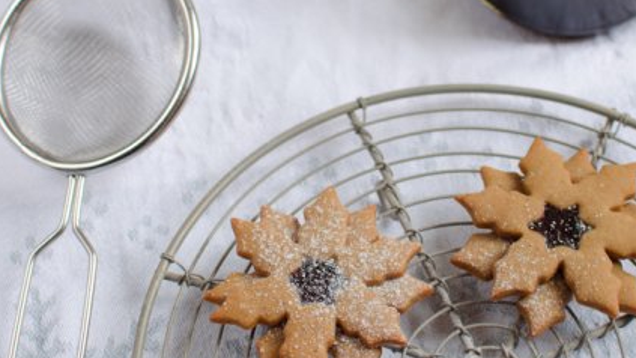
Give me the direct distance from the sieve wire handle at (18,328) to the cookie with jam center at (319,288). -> 0.103 m
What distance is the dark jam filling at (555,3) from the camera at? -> 0.589 m
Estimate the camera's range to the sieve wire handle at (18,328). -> 0.566 m
